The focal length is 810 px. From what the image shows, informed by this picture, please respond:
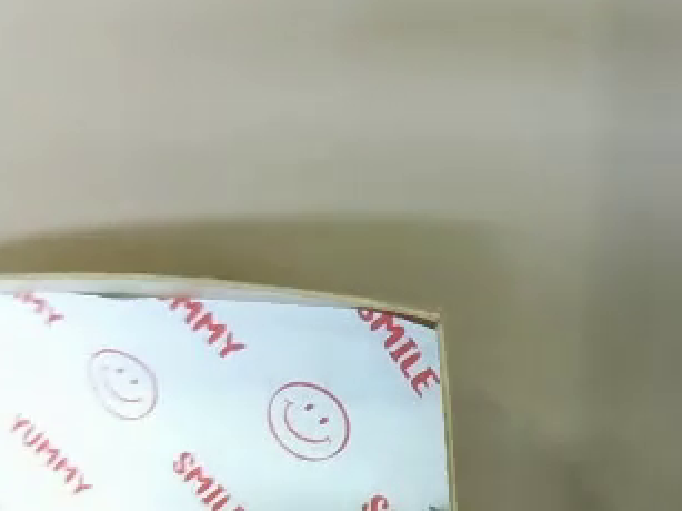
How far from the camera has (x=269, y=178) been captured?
0.549 ft

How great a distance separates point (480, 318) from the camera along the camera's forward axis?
168mm

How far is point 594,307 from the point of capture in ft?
0.54

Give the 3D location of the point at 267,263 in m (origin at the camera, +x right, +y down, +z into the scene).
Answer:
(-0.016, 0.001, 0.171)

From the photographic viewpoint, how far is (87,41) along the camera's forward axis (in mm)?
165

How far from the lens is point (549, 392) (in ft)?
0.56

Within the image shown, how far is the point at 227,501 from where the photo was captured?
154 mm

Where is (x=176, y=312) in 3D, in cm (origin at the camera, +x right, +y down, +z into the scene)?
(-3.1, 1.0, 14.7)

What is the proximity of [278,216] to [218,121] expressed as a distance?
24mm

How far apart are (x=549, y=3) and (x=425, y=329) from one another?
0.230ft

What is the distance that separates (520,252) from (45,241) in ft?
0.35

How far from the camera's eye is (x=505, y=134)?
159 mm

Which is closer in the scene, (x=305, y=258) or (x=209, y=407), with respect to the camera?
(x=209, y=407)

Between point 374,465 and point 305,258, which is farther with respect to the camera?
point 305,258

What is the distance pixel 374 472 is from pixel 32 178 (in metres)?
0.10

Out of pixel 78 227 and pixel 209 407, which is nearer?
pixel 209 407

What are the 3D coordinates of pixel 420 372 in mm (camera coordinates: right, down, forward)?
(14, 20, 137)

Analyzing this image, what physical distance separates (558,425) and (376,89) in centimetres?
8.3

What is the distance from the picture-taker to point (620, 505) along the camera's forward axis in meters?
0.17

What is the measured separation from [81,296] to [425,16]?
86 mm

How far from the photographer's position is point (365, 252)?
168 millimetres
